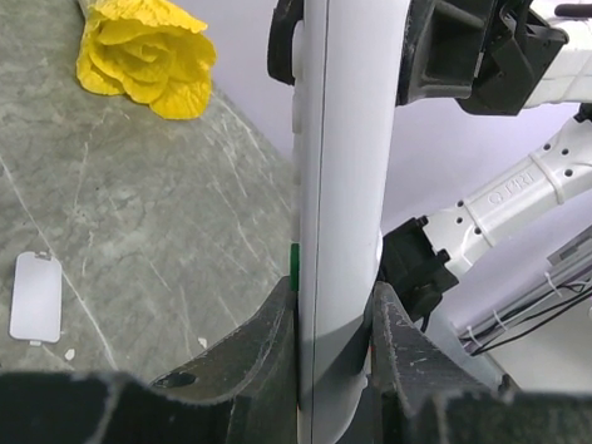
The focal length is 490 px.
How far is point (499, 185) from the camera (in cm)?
49.1
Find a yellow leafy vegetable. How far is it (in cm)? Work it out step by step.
Pixel: (144, 49)
Endpoints: (83, 36), (206, 37)
Apparent size = sqrt((206 - 83)**2 + (37 - 36)**2) = 123 px
Actual size ~ 11.8 cm
Distance from the camera = focal length * actual size / apparent size = 490 * 11.8 / 123 = 47.0 cm
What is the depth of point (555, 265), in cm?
82.7
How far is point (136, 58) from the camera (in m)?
0.524
